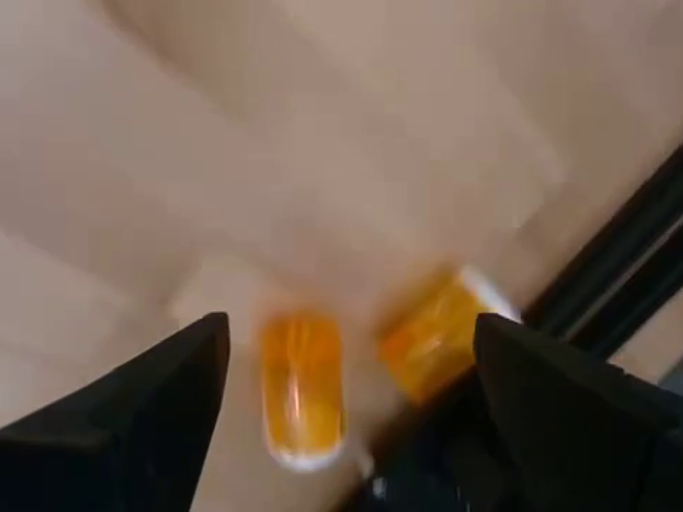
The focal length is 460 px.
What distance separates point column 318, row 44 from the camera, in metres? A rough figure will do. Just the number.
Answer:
0.19
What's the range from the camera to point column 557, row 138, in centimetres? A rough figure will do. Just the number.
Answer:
25
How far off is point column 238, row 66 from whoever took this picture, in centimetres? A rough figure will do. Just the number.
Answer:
18
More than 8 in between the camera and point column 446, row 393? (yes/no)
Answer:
Yes
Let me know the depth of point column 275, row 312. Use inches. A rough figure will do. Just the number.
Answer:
9
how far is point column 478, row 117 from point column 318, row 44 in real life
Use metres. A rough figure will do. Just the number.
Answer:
0.09
